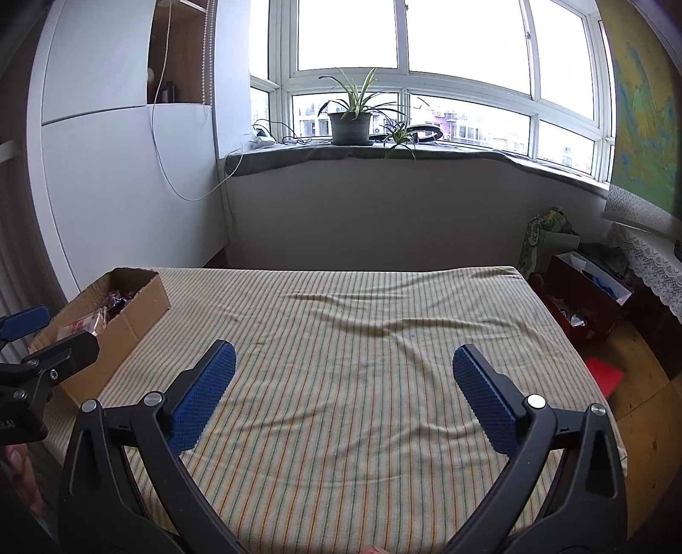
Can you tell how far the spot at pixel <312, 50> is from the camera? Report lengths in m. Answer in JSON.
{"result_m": 1.134}

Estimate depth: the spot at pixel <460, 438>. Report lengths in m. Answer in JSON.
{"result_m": 0.187}

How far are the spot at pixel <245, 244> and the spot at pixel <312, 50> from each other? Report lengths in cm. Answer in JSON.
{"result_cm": 122.6}

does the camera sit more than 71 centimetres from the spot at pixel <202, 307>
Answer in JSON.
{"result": false}

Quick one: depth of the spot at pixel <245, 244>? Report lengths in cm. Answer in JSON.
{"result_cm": 92.0}

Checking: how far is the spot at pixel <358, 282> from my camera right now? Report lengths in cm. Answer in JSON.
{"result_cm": 42.8}

